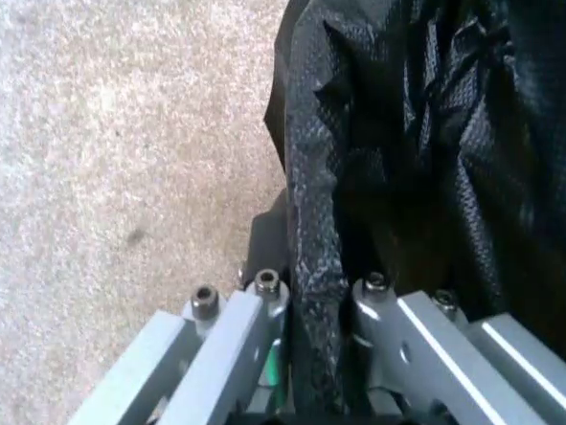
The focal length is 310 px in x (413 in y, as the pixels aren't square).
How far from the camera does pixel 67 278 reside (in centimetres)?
30.3

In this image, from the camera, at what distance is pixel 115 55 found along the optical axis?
1.276 feet

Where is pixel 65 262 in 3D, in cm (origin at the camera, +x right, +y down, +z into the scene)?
(-22.0, 3.8, 30.7)

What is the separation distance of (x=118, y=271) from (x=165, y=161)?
104mm

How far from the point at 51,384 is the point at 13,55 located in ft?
0.987

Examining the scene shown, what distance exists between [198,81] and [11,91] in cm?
21.5

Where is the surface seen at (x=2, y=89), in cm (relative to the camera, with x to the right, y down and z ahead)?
(-32.9, -10.8, 35.3)

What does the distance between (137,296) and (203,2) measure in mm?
311

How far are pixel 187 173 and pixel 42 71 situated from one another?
0.207 meters

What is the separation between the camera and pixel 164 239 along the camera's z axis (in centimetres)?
32.4

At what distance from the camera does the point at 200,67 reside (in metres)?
0.399

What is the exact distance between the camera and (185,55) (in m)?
0.401

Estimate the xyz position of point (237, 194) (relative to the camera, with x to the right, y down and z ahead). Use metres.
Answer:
(-0.052, -0.015, 0.352)

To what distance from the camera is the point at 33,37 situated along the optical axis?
378 millimetres

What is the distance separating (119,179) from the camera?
0.341 m

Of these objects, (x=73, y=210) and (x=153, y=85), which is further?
(x=153, y=85)

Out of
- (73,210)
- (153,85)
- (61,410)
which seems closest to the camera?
(61,410)

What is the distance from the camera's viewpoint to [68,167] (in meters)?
0.337

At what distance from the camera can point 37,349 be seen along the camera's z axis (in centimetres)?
28.3

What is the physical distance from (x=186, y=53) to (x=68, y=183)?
0.608 feet

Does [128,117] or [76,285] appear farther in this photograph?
[128,117]

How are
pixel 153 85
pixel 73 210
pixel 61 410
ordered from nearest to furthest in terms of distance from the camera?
pixel 61 410
pixel 73 210
pixel 153 85

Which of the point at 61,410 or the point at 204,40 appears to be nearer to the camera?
the point at 61,410
